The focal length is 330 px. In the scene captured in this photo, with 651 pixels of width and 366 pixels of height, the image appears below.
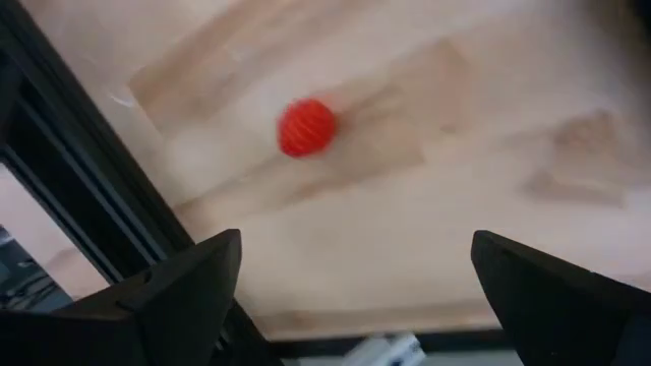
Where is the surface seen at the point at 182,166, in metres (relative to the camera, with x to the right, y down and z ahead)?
(-0.088, -0.012, 0.199)

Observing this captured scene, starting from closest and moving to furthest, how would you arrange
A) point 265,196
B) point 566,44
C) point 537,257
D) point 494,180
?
point 537,257 → point 566,44 → point 494,180 → point 265,196

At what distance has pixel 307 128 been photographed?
15.2cm

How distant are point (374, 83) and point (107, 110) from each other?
0.506ft

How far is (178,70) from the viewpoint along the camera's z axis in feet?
0.542

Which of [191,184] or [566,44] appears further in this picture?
[191,184]

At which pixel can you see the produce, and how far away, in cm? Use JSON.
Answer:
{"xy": [306, 128], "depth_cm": 15.3}

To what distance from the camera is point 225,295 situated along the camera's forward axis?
0.093 metres

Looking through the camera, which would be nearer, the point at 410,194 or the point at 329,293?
the point at 410,194

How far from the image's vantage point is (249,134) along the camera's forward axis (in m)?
0.174

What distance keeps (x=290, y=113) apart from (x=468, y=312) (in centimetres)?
15.7

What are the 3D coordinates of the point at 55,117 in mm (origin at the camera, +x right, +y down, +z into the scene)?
(-149, -38, 178)

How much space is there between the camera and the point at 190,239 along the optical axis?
23.0 centimetres

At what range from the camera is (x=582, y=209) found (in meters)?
0.147

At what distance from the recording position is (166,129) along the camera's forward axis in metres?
0.187

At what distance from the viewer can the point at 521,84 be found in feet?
0.419

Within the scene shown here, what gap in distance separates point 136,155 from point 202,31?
97 millimetres

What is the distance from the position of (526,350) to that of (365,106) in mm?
108
